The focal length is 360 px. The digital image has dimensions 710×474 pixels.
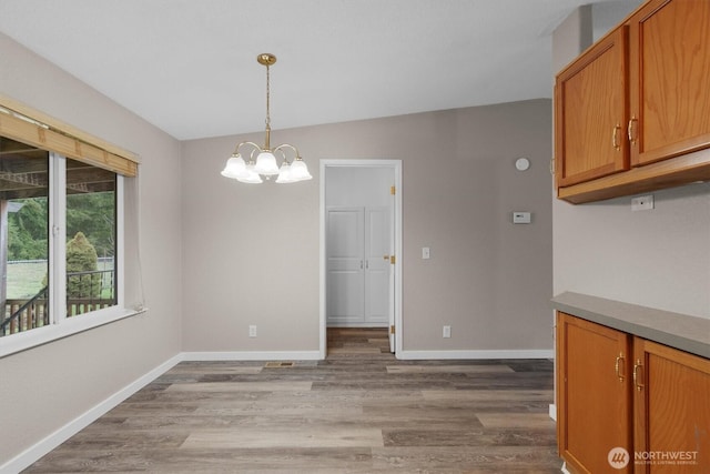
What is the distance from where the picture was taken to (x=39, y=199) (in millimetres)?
2287

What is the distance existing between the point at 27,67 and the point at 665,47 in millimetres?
3086

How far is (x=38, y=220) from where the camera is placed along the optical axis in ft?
7.48

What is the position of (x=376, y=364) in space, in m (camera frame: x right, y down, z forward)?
(0.22, 1.31, 3.74)

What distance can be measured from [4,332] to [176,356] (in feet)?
6.24

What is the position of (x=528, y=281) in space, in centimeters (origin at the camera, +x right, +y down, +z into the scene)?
(187, 48, 391)

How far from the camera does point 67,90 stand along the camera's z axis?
234cm

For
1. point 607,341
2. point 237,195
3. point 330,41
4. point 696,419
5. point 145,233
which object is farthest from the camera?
point 237,195

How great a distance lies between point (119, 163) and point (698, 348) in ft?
11.5

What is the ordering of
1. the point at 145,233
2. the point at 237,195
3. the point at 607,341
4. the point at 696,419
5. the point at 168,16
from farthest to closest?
the point at 237,195
the point at 145,233
the point at 168,16
the point at 607,341
the point at 696,419

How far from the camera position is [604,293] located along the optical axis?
202 cm

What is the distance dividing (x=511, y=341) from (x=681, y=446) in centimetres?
278

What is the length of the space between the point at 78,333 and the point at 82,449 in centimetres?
71

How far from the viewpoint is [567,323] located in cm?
187

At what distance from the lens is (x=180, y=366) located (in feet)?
12.1

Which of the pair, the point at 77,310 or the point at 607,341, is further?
the point at 77,310

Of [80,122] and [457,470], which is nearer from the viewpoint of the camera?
[457,470]

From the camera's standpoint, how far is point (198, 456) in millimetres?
2143

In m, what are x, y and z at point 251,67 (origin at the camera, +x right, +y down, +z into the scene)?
(-0.71, -1.17, 2.49)

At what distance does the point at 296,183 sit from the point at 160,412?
234 cm

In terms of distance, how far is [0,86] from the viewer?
1.89 metres

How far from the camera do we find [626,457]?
1.45 meters

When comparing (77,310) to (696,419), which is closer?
(696,419)
